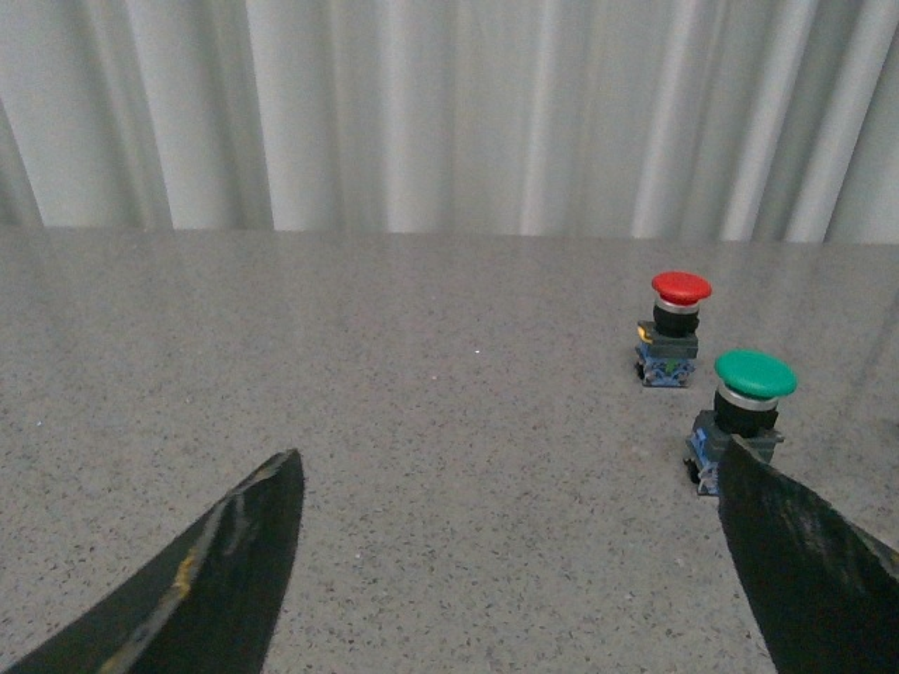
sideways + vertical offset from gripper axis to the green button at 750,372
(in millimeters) right: 138 and down: 77
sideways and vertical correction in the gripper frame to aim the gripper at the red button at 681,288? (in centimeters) right: 14.3 and down: 8.0
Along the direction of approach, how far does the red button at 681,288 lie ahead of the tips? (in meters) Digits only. 0.255
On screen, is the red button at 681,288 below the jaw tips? no
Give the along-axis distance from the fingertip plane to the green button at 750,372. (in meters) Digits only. 0.150
